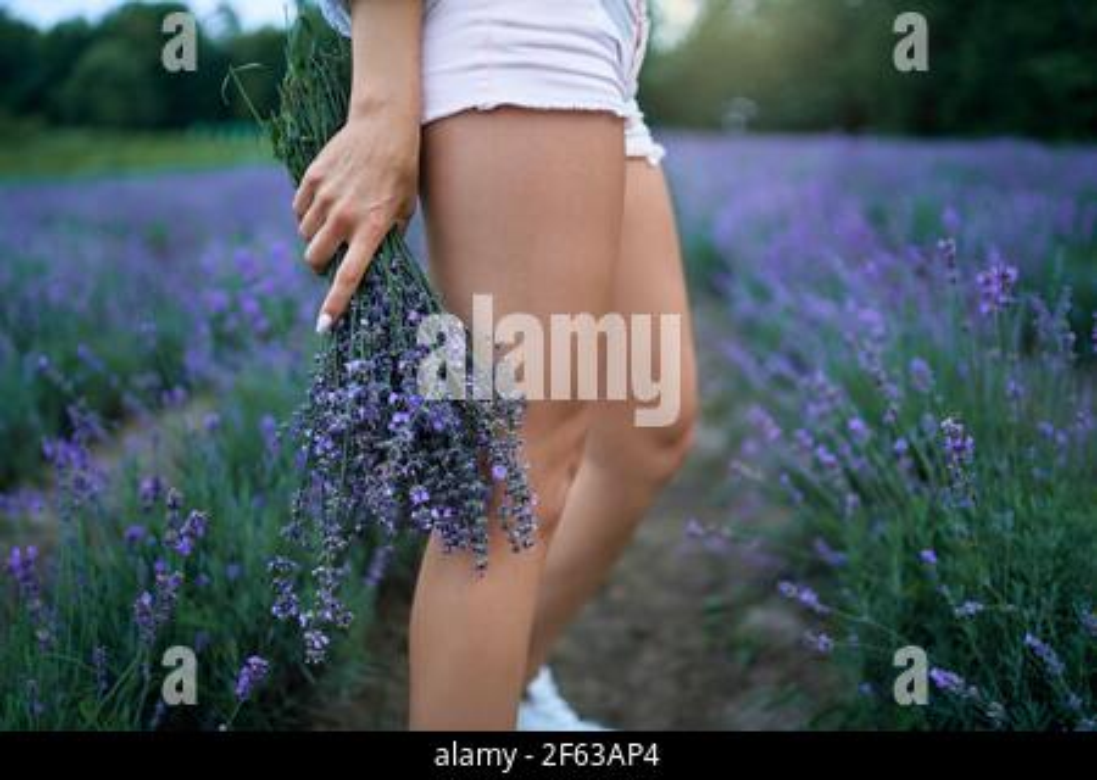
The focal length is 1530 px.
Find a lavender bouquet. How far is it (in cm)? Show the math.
Position in the image: (381, 400)
Endpoints: (303, 15), (323, 659)
Size in pixels = √((323 - 303)² + (659 - 15)²) = 644 px
True size ≈ 40.9 cm
Depth = focal length · true size / size in pixels = 1530 · 40.9 / 644 = 97.2 cm
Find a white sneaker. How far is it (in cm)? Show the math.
Position in the image: (549, 708)
Endpoints: (525, 695), (608, 730)
Size in pixels = √((608 - 525)² + (730 - 695)²) = 90 px
True size ≈ 8.1 cm
Depth = focal length · true size / size in pixels = 1530 · 8.1 / 90 = 137.7 cm
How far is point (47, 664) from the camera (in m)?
1.117
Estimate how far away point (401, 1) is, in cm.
94.8
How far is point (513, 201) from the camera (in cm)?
94.6
